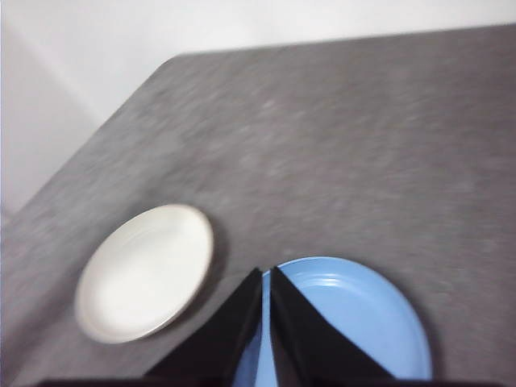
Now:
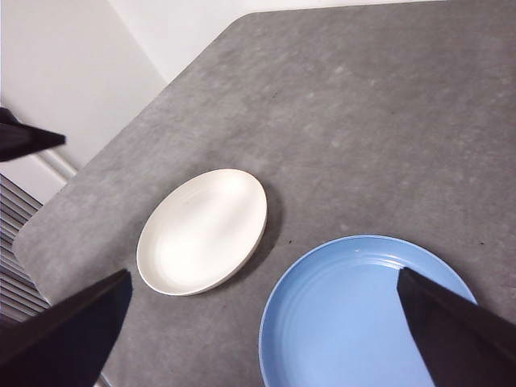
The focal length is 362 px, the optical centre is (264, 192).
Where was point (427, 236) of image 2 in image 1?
[362, 251]
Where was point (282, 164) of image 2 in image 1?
[223, 196]
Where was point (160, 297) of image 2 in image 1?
[105, 347]
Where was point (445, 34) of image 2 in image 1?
[358, 68]
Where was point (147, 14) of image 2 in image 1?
[73, 57]
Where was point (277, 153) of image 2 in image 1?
[218, 186]
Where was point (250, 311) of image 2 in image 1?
hidden
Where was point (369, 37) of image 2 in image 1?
[293, 73]
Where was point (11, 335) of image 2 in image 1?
on the gripper
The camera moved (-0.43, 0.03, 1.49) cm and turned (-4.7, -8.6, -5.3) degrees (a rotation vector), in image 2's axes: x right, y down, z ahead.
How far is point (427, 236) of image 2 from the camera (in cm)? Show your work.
Same point in image 1: (362, 251)
Lens distortion: small
With the camera's turn undone = (362, 251) rotated by (4.7, 8.6, 5.3) degrees = (417, 235)
Disparity in x = 417 - 427 = -10 px
Pixels from centre = 417 - 264 = 153 px
Depth = (focal length · move right - pixels from centre · move ahead) / disparity = (362 · (-0.43) - 153 · 1.49) / (-10) = (-155.66 - 227.97) / (-10) = -383.63 / (-10) = 38.4 cm
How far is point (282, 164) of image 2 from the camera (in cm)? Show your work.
Same point in image 1: (223, 196)
Lens distortion: small
With the camera's turn undone = (223, 196) rotated by (4.7, 8.6, 5.3) degrees = (279, 165)
Disparity in x = 279 - 282 = -3 px, too small to triangulate
Estimated depth ≈ 54.2 cm
